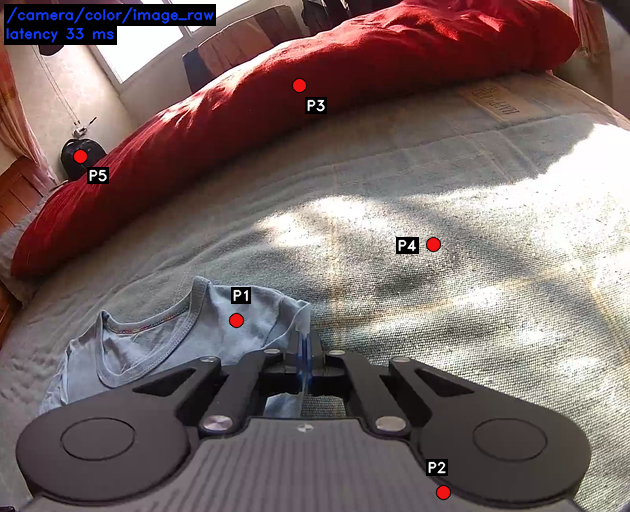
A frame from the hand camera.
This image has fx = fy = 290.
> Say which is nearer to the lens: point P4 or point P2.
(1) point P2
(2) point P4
1
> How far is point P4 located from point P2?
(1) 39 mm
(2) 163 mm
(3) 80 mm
2
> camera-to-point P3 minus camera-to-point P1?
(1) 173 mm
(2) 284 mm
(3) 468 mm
1
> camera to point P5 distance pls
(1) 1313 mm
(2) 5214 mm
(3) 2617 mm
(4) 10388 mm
1
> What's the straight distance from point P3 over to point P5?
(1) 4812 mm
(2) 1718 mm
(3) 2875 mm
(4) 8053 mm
2
